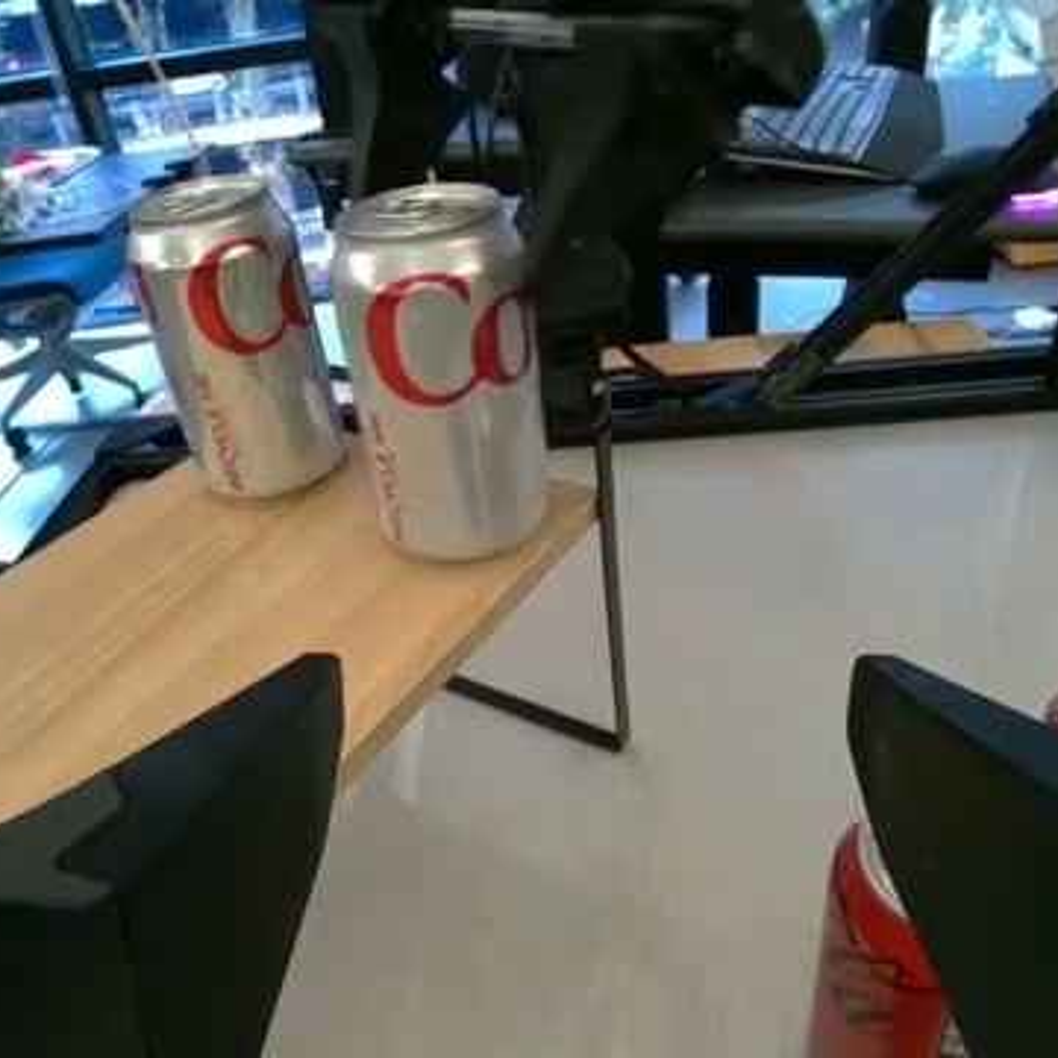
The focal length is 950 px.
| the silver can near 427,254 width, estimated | 0.06 m |
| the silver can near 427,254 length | 0.13 m |
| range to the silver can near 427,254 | 0.30 m |
